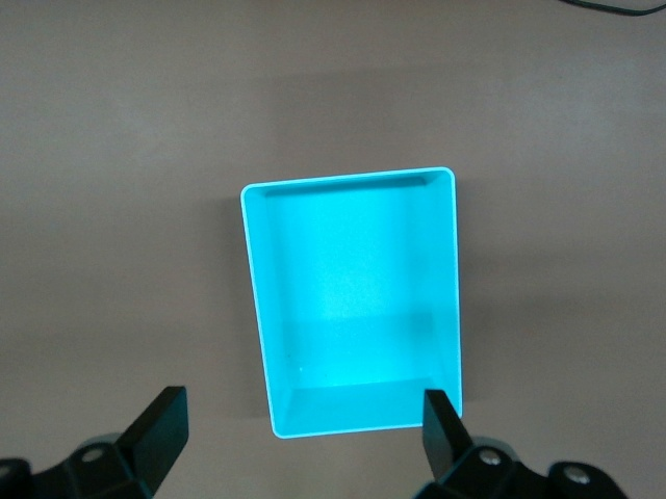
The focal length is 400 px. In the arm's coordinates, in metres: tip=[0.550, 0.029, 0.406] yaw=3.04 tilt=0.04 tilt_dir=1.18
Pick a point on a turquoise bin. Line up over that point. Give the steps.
Turquoise bin: pixel (352, 254)
Spot straight below the gripper: (328, 249)
Offset right in the image: about 0.032 m
Offset up in the image: about -0.007 m
Image right, in the arm's axes = (cos(yaw), sin(yaw)) = (cos(3.04), sin(3.04)) = (-0.995, 0.101)
Image up, in the arm's axes = (-sin(yaw), cos(yaw)) = (-0.101, -0.995)
Move = offset right * image right + offset up * image up = 0.032 * (-0.995, 0.101) + (-0.007) * (-0.101, -0.995) = (-0.031, 0.010) m
Target = tip + move = (0.550, 0.029) + (-0.031, 0.010) = (0.519, 0.039) m
Distance to move = sqrt((-0.031)^2 + 0.010^2) = 0.033 m
Lined up already (within 0.02 m)? 0.033 >= 0.02, so no
